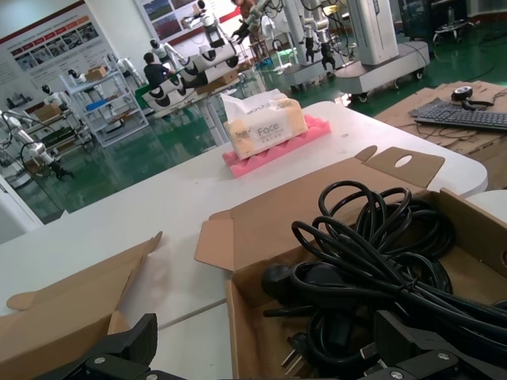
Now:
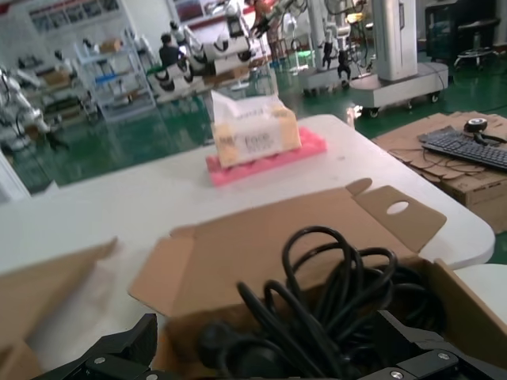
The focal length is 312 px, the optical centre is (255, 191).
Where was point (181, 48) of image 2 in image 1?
[164, 65]
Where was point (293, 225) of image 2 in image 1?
[317, 192]
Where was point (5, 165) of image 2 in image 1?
[17, 199]
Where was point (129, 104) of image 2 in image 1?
[122, 126]
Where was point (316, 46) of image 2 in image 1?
[297, 42]
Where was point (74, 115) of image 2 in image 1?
[70, 145]
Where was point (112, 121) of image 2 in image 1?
[107, 146]
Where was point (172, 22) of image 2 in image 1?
[152, 41]
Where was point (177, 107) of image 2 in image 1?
[169, 122]
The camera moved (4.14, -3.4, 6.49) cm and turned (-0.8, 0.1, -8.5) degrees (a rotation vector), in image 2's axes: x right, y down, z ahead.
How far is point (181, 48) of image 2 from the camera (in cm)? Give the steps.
In image 1: (164, 65)
Lens distortion: small
With the camera's turn undone = (164, 65) rotated by (0.8, -0.1, 8.5) degrees = (183, 48)
Parallax in x = 183 - 181 = 2 px, too small to triangulate
Depth by eye: about 533.1 cm
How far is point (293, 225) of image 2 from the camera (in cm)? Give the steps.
In image 1: (317, 192)
Lens distortion: small
With the camera's turn undone = (317, 192) rotated by (0.8, -0.1, 8.5) degrees = (316, 197)
Parallax in y = 197 - 225 = -28 px
Pixels from centre = 197 - 191 = 6 px
Depth = (focal length * move down - pixels from centre * move ahead) / parallax = (312 * (-3.4) - 6 * 6.49) / (-28) = (-1060.8 - 38.94) / (-28) = -1099.74 / (-28) = 39.3 cm
